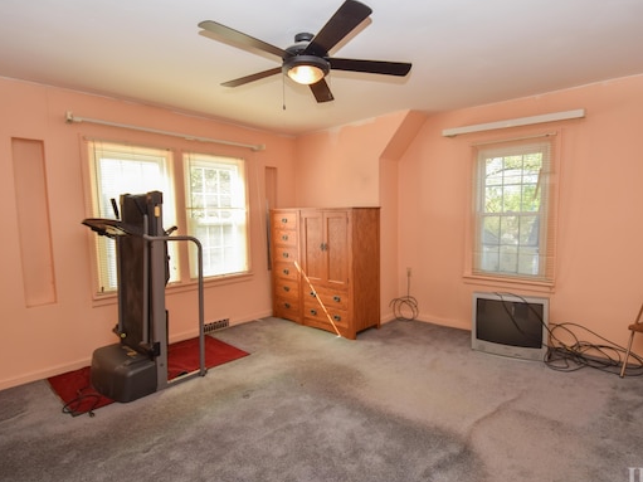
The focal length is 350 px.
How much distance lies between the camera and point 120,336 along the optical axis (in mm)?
3122

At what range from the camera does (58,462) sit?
2.06 meters

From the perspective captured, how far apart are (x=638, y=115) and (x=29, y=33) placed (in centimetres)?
463

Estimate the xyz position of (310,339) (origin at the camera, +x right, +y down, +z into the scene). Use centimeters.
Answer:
(-13, 112, 400)

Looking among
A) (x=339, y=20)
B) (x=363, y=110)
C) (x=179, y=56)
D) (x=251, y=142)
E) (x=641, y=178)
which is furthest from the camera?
(x=251, y=142)

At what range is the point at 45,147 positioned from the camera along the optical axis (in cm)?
312

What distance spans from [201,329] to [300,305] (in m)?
1.59

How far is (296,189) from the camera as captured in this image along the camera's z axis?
5260 mm

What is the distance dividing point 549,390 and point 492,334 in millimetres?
770

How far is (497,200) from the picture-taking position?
3836 mm

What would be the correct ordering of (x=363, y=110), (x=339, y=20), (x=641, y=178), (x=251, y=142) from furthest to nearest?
(x=251, y=142) → (x=363, y=110) → (x=641, y=178) → (x=339, y=20)

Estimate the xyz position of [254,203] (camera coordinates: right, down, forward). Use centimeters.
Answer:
(-89, -50, 473)

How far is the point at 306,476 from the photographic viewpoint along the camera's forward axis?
6.25 feet

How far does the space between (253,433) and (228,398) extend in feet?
1.75

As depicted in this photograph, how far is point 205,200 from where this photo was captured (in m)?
4.22

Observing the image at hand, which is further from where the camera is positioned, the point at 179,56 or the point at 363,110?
the point at 363,110

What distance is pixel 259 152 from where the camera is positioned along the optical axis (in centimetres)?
476

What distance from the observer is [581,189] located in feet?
10.9

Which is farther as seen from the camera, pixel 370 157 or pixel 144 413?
pixel 370 157

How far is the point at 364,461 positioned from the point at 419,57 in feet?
8.98

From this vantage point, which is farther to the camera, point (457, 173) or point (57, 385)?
point (457, 173)

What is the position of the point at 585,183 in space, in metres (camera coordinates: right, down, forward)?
(2.50, -0.54, 3.31)

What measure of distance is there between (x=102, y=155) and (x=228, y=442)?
2840 millimetres
